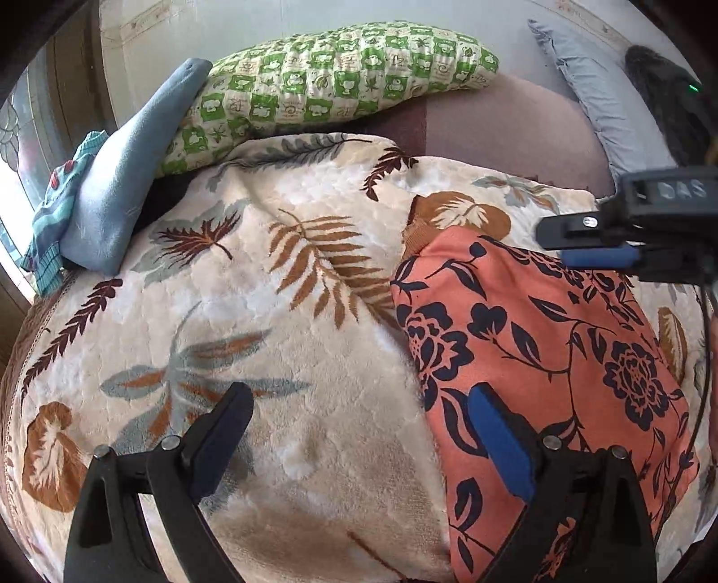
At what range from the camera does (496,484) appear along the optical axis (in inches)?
3.41

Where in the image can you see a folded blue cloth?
(121, 180)

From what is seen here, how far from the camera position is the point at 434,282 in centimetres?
16.6

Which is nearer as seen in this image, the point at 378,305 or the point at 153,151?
the point at 378,305

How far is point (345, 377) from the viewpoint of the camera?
17.3 centimetres

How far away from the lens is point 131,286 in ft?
0.73

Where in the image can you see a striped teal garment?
(54, 215)

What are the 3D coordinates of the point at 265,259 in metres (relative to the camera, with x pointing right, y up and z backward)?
(-0.083, 0.044, -0.235)

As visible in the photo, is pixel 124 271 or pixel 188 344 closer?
pixel 188 344

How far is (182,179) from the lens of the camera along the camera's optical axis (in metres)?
0.32

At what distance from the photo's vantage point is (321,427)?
0.15m

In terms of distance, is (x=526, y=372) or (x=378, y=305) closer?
(x=526, y=372)

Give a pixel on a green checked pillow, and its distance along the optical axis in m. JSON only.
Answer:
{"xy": [337, 76], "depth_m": 0.282}

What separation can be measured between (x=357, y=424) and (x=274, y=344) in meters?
0.08

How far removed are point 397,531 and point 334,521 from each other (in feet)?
0.12

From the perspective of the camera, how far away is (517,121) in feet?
1.19

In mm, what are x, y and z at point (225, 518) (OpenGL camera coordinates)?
(-71, -112, -102)

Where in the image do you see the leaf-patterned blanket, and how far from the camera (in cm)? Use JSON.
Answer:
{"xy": [269, 314], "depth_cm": 20.2}

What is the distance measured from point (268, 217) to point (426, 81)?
0.32 m

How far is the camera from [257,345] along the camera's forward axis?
185 millimetres
